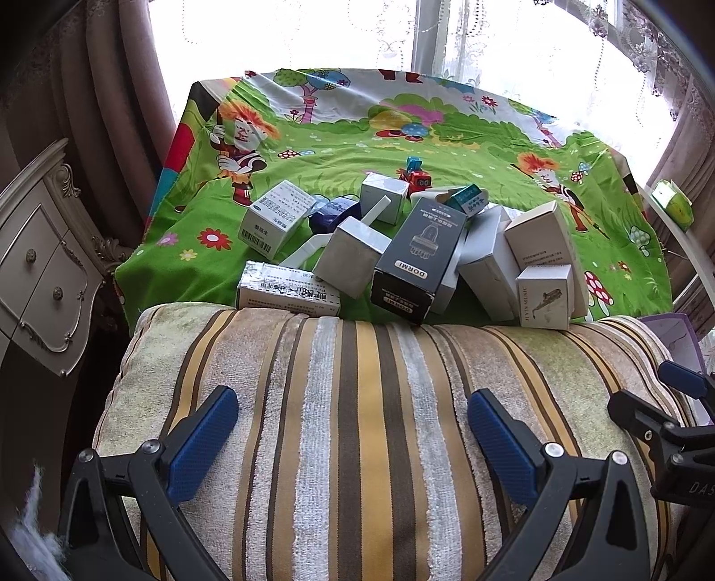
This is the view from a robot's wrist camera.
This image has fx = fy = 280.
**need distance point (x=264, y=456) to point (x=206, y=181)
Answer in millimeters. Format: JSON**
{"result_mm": 349}

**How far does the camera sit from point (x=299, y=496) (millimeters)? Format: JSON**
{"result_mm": 78}

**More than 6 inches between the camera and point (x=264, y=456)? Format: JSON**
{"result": false}

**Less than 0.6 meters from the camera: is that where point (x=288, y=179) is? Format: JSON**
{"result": true}

